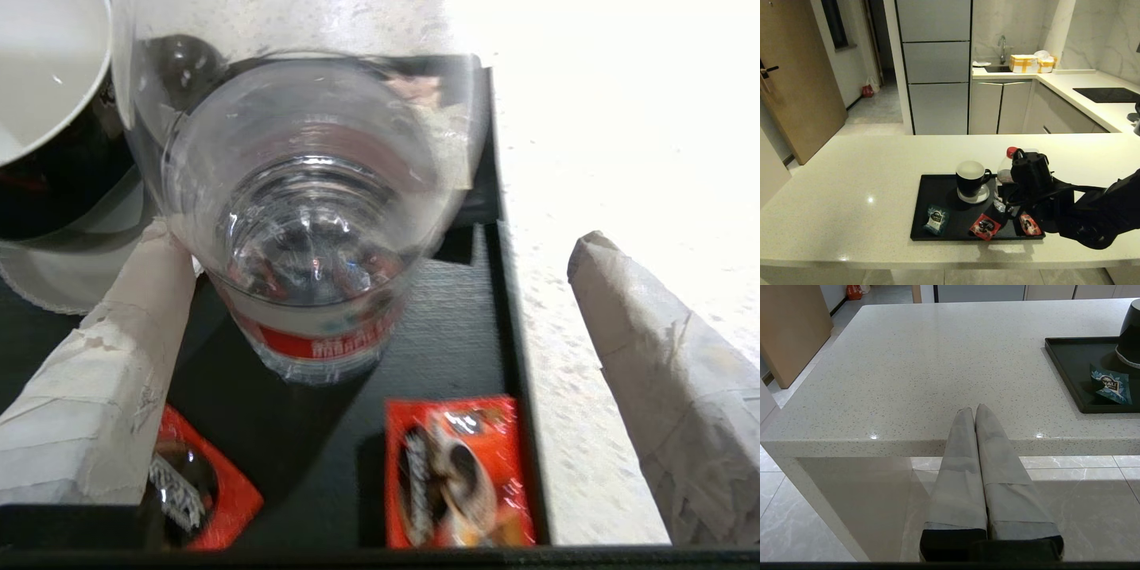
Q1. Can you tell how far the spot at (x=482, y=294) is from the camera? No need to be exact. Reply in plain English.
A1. Maybe 234 mm.

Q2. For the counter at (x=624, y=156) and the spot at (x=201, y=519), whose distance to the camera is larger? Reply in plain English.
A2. The more distant is the counter at (x=624, y=156).

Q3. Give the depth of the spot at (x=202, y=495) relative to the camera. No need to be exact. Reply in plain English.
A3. It's about 194 mm away.

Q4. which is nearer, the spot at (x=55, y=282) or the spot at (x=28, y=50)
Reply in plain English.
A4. Should be the spot at (x=28, y=50).

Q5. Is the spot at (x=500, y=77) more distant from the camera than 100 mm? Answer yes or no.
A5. yes

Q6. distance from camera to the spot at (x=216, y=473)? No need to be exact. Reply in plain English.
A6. It's roughly 198 mm from the lens.

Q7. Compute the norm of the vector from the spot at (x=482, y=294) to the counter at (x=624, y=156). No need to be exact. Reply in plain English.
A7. Close to 108 mm.

